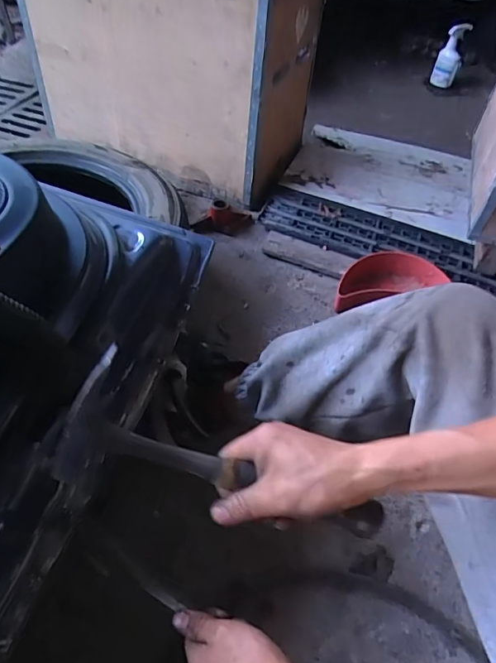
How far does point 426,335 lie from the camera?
487 mm

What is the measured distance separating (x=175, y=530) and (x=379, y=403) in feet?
1.20

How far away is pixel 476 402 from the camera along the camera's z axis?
0.45 m

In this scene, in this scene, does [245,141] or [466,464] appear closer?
[466,464]

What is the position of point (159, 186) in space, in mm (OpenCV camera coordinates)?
(-179, -292, 913)

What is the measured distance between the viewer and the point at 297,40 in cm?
112.7

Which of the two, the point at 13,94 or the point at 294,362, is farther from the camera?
the point at 13,94

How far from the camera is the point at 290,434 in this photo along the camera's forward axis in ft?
1.25

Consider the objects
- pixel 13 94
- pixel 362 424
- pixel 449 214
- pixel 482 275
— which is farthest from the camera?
pixel 13 94

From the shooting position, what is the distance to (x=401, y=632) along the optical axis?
0.65 metres

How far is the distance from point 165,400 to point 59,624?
310 millimetres

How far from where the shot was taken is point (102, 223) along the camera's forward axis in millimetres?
637

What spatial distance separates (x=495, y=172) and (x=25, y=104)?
1447 millimetres

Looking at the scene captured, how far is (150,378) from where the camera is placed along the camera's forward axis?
23.88 inches

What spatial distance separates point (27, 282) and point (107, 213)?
0.27 m

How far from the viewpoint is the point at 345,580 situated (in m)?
0.67

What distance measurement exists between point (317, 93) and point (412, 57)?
68.5cm

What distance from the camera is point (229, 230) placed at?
1182 mm

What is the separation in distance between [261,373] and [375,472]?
293 millimetres

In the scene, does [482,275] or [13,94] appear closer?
[482,275]

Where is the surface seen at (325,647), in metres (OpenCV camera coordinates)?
(0.100, 0.411, 0.628)

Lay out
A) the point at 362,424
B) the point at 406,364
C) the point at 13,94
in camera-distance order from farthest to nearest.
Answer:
1. the point at 13,94
2. the point at 362,424
3. the point at 406,364

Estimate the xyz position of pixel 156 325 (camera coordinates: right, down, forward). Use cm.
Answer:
(-12.5, -0.8, 63.0)
